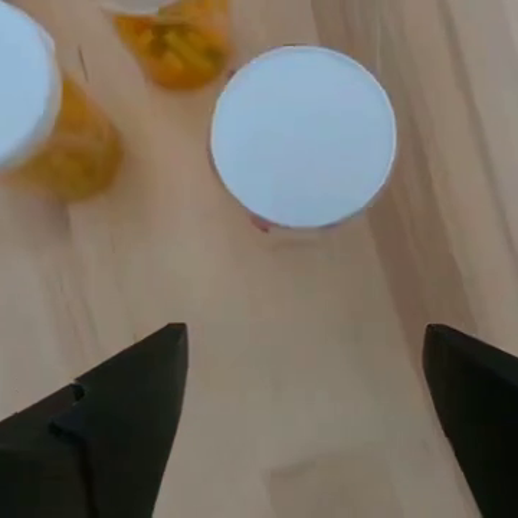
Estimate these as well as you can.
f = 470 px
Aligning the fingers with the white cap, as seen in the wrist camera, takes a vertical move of 45 mm up.
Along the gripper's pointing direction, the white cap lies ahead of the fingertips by 20 mm.
